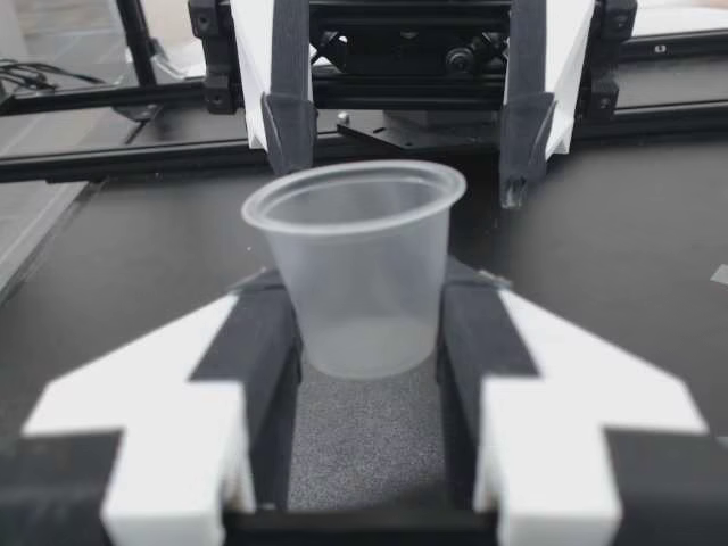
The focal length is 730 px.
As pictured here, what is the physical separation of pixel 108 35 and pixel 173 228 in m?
3.70

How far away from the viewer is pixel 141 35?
732mm

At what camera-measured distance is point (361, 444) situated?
340 mm

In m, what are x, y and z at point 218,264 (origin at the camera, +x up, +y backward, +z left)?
(0.013, -0.491, 0.096)

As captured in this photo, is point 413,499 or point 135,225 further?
point 135,225

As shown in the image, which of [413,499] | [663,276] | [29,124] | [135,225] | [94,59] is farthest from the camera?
[94,59]

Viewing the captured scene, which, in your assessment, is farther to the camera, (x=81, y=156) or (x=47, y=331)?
(x=81, y=156)

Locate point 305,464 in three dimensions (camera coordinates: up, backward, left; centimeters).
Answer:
(-8.3, -33.4, 2.5)

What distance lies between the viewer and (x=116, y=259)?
513 mm

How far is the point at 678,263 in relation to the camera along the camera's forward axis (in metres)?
0.43

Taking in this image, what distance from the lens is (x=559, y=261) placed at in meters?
0.45

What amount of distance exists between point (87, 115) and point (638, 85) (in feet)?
1.86

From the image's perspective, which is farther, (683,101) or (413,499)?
(683,101)

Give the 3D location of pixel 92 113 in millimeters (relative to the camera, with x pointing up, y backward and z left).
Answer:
(188, -799, 296)

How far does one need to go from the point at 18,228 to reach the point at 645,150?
19.60 inches

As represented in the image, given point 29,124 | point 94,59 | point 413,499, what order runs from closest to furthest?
1. point 413,499
2. point 29,124
3. point 94,59

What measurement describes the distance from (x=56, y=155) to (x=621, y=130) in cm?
48.8

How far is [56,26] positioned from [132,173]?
12.755 feet

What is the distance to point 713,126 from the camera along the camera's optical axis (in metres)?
0.57

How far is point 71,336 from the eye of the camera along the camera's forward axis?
0.44 metres

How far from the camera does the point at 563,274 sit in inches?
17.19

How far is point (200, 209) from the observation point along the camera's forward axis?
56.4 centimetres

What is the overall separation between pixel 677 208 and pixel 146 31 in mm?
541
